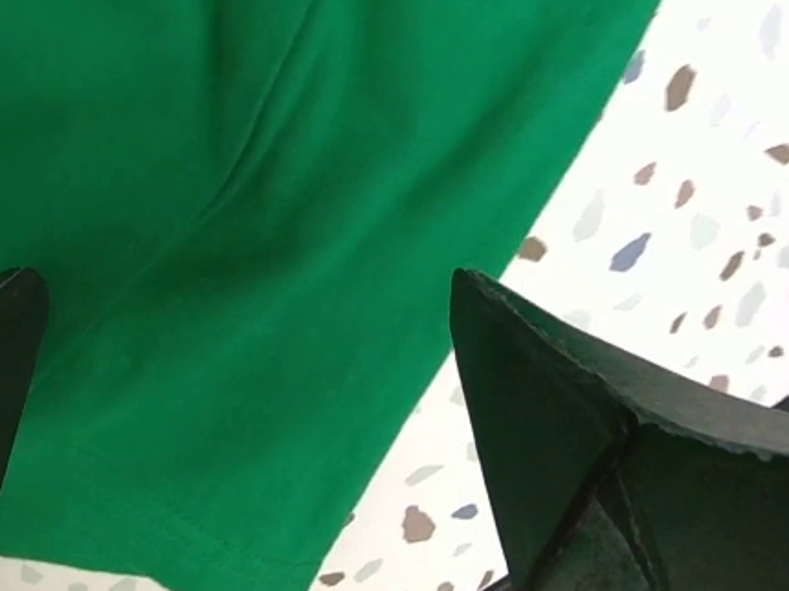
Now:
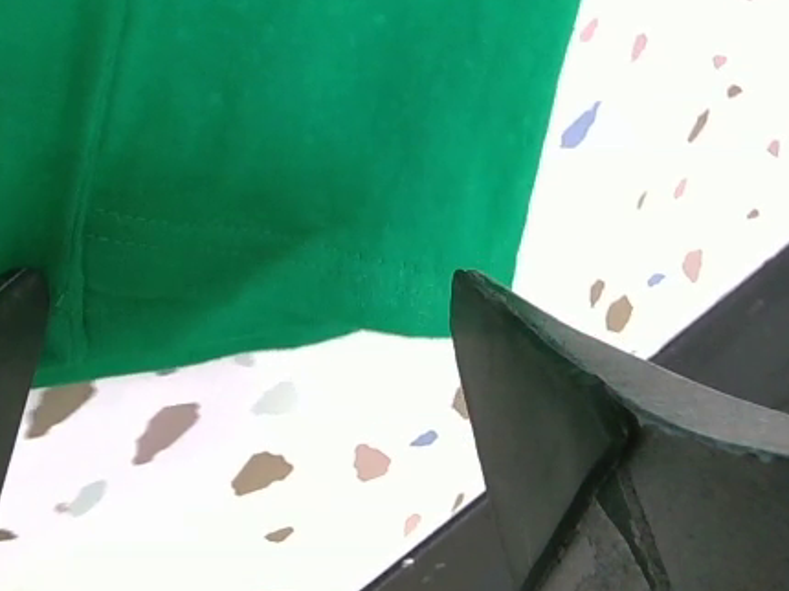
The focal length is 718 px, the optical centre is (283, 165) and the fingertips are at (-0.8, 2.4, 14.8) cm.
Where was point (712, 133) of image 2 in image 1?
[744, 274]
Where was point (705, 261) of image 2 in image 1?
[731, 385]
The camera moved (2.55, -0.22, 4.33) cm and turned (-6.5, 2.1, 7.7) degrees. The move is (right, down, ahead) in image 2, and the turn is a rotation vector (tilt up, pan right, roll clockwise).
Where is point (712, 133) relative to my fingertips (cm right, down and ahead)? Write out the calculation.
Same point in image 1: (744, 274)
Lens distortion: small
Without the rotation = (744, 274) rotated by (6.5, -2.1, -7.7) degrees = (710, 131)
Disparity in x = 710 − 712 = -2 px, too small to triangulate
Estimated depth ≈ 25.3 cm
Right of the camera ≈ 15.3 cm
Down from the camera ≈ -1.2 cm
From the fingertips = (right, down, depth) − fingertips = (15.3, -1.2, 25.3) − (-0.8, 2.4, 14.8) = (16.1, -3.6, 10.5) cm
Is that point where the fingertips would close? no
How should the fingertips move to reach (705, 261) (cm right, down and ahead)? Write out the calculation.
Same point in image 1: (731, 385)
Lens distortion: too large to triangulate
Estimated depth ≈ 28.1 cm
Right of the camera ≈ 16.7 cm
Down from the camera ≈ 3.8 cm
From the fingertips = (right, down, depth) − fingertips = (16.7, 3.8, 28.1) − (-0.8, 2.4, 14.8) = (17.5, 1.4, 13.3) cm
Is that point where the fingertips would close? no
